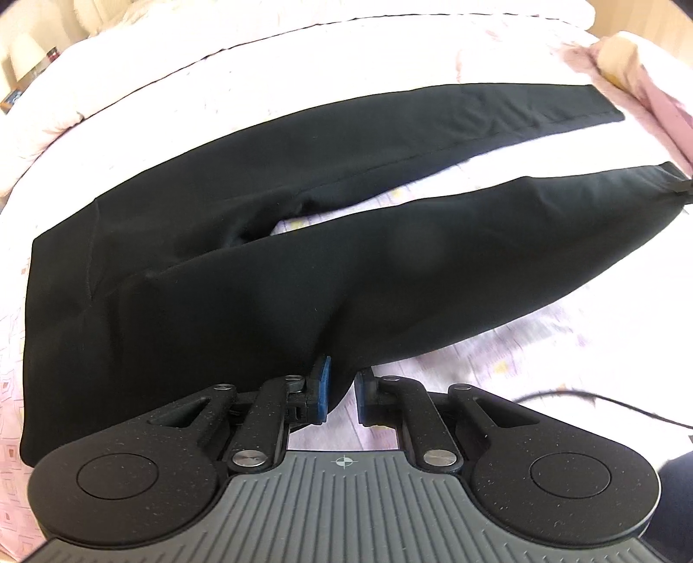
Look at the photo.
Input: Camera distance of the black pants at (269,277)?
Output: 0.161 meters
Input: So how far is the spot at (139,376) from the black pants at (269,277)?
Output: 0.107 meters
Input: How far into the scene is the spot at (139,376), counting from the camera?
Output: 0.166 meters
